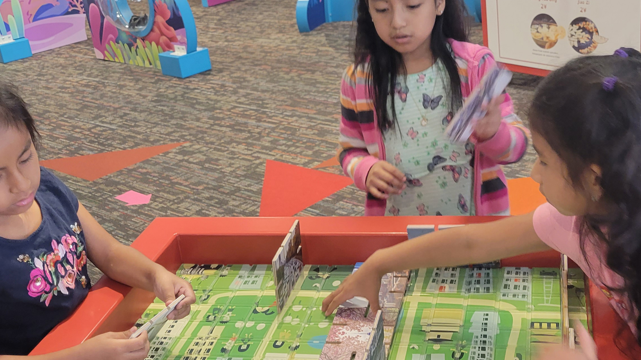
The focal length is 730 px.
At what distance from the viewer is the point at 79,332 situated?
1.06 meters

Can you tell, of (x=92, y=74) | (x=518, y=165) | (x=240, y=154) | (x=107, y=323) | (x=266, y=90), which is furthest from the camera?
(x=92, y=74)

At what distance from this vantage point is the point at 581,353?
30.7 inches

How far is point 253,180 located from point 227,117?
77 cm

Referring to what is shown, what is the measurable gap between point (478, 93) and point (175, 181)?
1796mm

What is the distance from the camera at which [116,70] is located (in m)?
4.40

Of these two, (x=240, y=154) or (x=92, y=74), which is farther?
(x=92, y=74)

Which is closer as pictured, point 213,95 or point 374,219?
point 374,219

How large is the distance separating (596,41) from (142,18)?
8.68 ft

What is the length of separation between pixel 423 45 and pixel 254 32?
3.50 m

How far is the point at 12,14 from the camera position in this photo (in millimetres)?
4964

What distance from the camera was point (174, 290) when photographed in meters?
1.12

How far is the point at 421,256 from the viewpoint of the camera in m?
1.06

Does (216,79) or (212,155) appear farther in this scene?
(216,79)

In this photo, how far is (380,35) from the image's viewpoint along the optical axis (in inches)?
52.8

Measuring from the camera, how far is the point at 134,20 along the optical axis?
4.34 meters

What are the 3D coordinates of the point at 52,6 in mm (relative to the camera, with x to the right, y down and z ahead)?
(-1876, -1214, 5132)

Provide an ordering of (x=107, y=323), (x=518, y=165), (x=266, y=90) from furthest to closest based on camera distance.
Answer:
(x=266, y=90) > (x=518, y=165) > (x=107, y=323)

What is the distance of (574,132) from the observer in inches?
30.0

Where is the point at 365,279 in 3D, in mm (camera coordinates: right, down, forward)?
(65, 146, 1061)

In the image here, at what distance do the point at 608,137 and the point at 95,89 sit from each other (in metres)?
3.67

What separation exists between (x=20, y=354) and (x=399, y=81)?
0.81 metres

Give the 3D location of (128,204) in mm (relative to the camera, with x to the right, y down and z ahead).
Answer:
(-680, 85, 2580)
